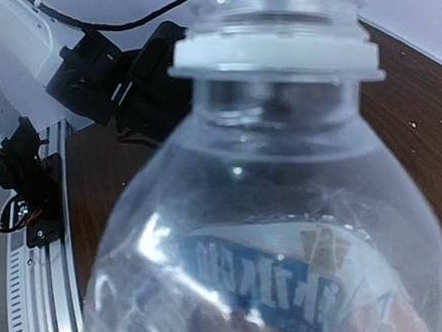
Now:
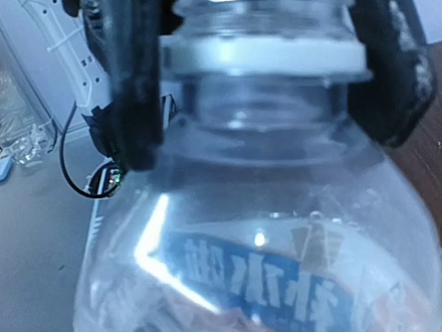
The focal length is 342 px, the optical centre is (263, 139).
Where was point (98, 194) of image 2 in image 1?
[10, 228]
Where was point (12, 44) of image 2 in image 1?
out of view
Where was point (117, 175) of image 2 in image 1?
[24, 207]
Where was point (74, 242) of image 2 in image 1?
out of view
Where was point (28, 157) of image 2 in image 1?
out of view
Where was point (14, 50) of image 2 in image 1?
out of view
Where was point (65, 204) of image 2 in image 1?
out of view
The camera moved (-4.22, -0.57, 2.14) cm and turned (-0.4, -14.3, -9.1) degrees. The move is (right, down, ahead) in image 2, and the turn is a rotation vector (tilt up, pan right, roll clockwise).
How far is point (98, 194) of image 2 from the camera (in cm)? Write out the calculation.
In image 1: (10, 228)
Lens distortion: too large to triangulate
Depth by eye ≈ 51.8 cm
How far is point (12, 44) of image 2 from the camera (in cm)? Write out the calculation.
In image 1: out of view, so can't triangulate
Depth by eye ≈ 54.1 cm
